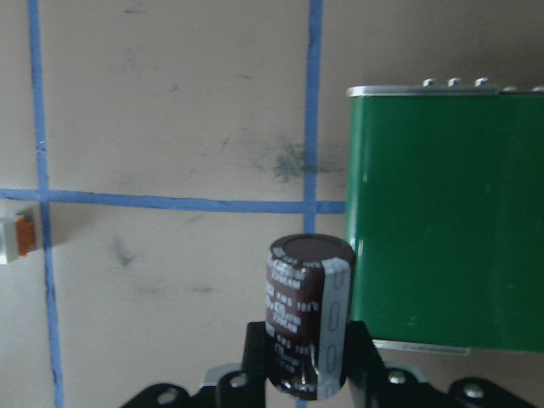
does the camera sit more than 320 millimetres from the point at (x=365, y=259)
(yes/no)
no
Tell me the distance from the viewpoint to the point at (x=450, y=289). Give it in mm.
roughly 238 millimetres
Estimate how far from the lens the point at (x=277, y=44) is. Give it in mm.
roughly 304 millimetres
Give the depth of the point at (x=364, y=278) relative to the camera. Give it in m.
roughly 0.246 metres
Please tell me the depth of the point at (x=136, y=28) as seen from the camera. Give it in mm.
roughly 321 millimetres
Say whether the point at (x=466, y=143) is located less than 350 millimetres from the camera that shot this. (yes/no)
yes
